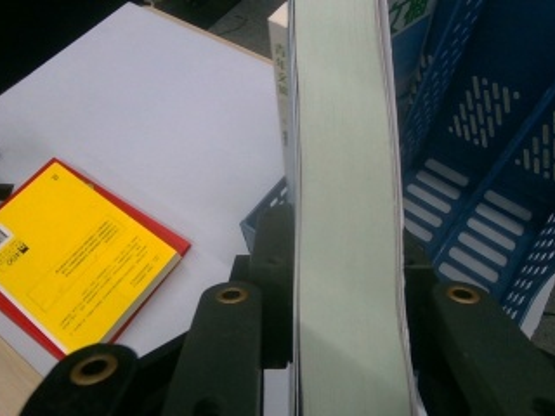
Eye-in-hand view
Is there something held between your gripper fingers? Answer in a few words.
Yes, there is.

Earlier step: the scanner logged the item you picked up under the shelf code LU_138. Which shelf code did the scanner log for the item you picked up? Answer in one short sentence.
The scanner logged it under shelf code LU_138.

distance the spot at column 554, row 290 and the page block at column 344, row 215
Around 49.5 inches

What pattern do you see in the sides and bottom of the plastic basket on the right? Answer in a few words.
Rows of elongated slots

What's the range from the camera to the page block at column 344, row 215?
Around 2.9 inches

The spot at column 351, row 117 — depth?
Around 3.1 inches

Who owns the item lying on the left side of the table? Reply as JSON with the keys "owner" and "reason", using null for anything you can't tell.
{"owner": null, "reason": "The photo can't show who owns it."}

distance the spot at column 351, row 117 and the spot at column 352, row 94
Around 0.2 inches

